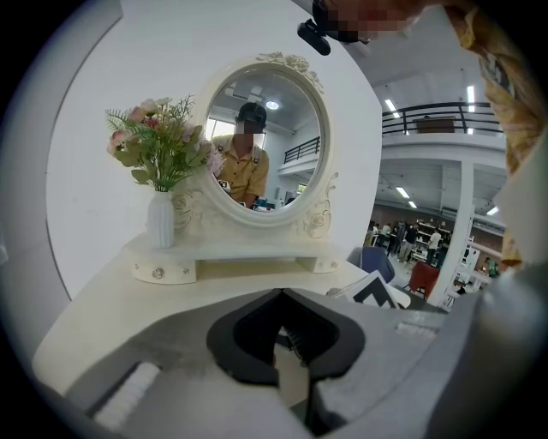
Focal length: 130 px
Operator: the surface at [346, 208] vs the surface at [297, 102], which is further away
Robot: The more distant is the surface at [346, 208].
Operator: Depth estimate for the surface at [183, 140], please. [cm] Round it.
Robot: About 20 cm.
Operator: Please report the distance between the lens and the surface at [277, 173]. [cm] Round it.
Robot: Maybe 45 cm.
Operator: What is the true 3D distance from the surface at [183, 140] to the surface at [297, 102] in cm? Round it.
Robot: roughly 45 cm
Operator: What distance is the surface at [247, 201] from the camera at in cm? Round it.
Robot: About 42 cm.
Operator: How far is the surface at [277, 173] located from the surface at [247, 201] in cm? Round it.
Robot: Somewhere around 15 cm.
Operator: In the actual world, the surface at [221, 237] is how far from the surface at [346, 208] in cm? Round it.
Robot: 59 cm
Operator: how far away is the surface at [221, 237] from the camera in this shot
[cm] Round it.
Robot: About 38 cm.
